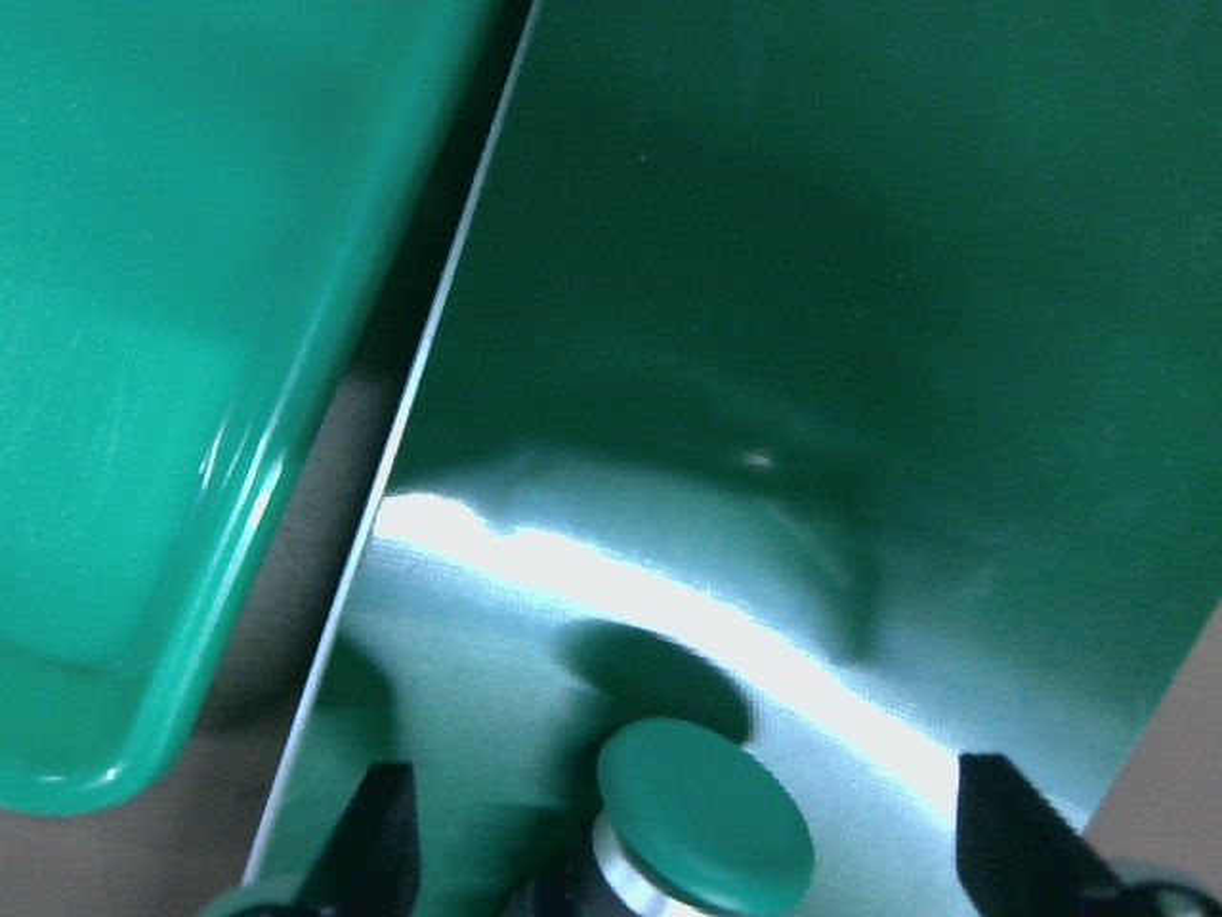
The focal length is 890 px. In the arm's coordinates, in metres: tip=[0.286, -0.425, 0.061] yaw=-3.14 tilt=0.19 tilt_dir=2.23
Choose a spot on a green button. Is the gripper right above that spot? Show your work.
Green button: at (694, 807)
Spot straight below the gripper: (680, 778)
Error right in the picture ~ -0.001 m
Error up in the picture ~ 0.005 m (measured in the arm's xy plane; from this camera angle, the point appears below the landing spot)
Picture right, in the arm's axes = (cos(yaw), sin(yaw)) = (cos(-3.14), sin(-3.14)) = (-1.000, -0.002)
Picture up, in the arm's axes = (-sin(yaw), cos(yaw)) = (0.002, -1.000)
Move = error right * picture right + error up * picture up = -0.001 * (-1.000, -0.002) + 0.005 * (0.002, -1.000) = (0.001, -0.005) m
New position = tip + move = (0.286, -0.425) + (0.001, -0.005) = (0.287, -0.430) m
Distance to move = sqrt(0.001**2 + (-0.005)**2) = 0.005 m
Lined up (within 0.02 m)? 0.005 < 0.02, so yes
